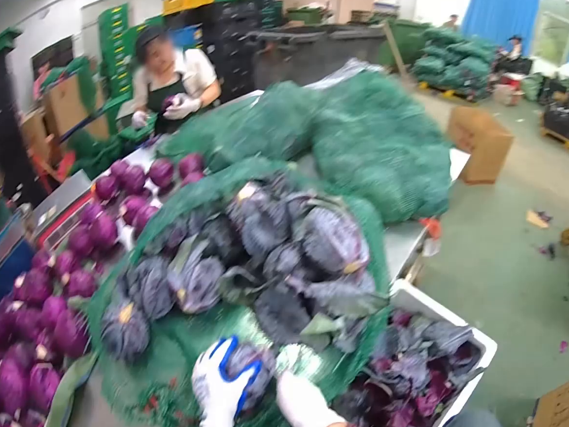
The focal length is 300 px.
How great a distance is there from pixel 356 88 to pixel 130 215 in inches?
35.46

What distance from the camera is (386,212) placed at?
75.7 cm

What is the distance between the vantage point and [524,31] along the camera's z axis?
424.4 centimetres

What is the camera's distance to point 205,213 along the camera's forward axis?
767 mm

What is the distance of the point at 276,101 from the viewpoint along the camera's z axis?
1118 mm

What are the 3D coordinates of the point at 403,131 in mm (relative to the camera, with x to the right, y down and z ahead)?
(409, -301, 977)

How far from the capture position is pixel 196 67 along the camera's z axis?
4.911 ft

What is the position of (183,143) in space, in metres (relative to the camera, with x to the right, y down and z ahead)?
(-0.421, -0.275, 1.131)

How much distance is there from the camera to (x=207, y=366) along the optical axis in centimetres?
43.1

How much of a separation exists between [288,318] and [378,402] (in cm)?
35.1

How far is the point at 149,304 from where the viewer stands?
0.605 m

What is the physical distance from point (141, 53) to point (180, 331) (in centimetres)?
158.8

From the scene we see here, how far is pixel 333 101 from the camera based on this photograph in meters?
1.027

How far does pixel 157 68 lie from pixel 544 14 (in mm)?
8533

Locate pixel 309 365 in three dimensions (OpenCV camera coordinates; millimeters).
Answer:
(33, 279, 503)

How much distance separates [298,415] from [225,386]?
121mm

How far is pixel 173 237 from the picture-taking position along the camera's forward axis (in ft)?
2.346
